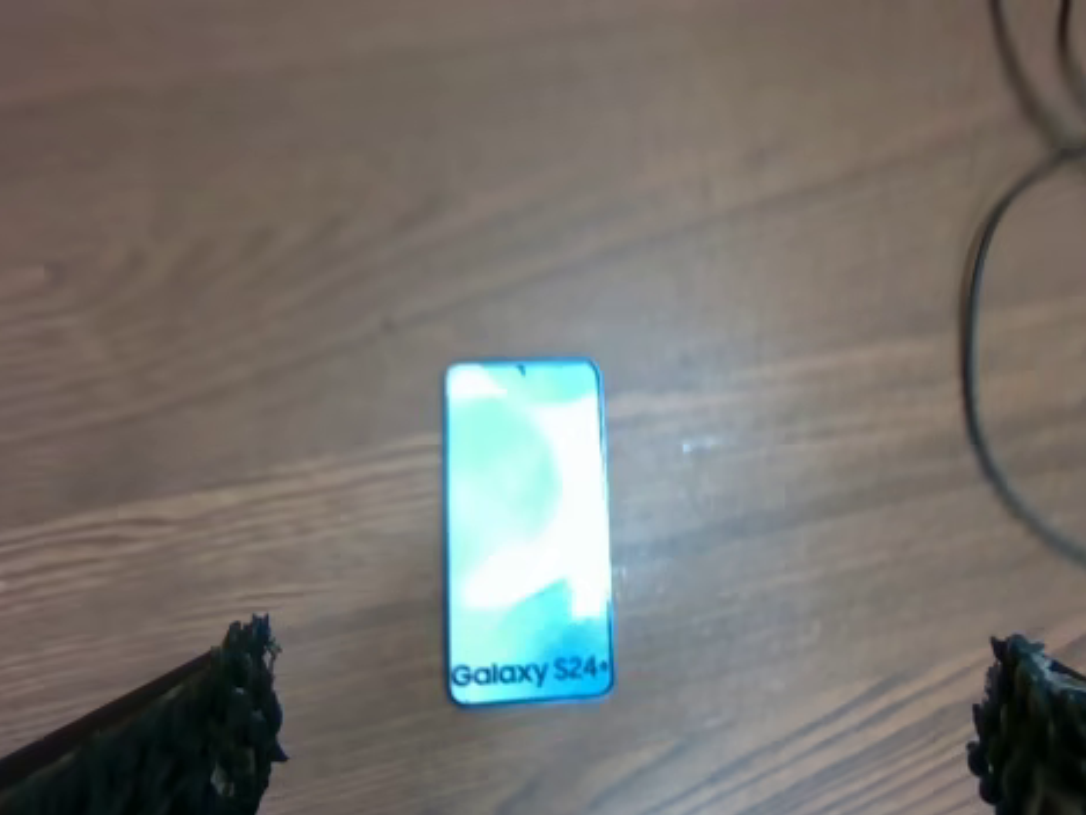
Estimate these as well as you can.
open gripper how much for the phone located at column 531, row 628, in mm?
My estimate is 74 mm.

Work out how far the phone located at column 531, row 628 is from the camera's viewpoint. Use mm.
Approximately 344 mm.

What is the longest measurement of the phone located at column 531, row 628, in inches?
I'd guess 6.2 in.

